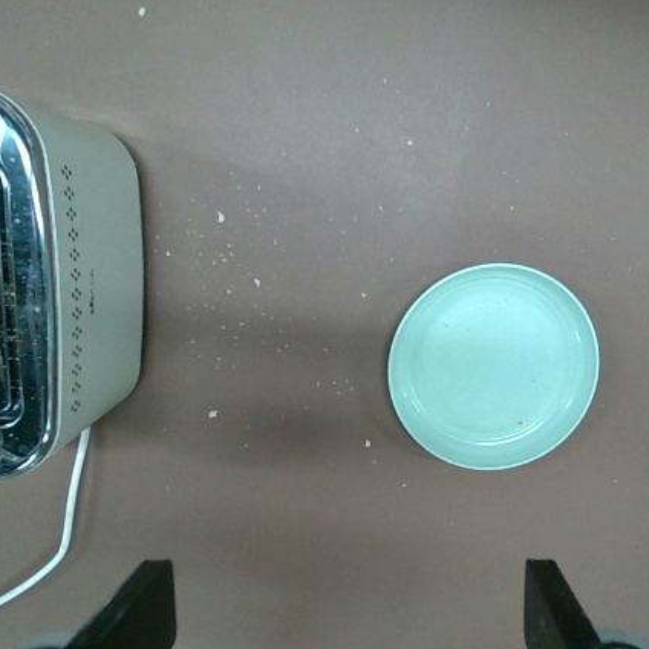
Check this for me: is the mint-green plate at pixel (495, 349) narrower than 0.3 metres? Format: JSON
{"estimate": true}
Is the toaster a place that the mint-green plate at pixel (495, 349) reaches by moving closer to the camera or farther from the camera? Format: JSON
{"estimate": "closer"}
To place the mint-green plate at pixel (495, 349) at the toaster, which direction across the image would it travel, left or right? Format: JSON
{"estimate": "left"}
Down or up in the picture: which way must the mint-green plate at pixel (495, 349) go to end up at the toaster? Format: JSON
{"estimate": "up"}
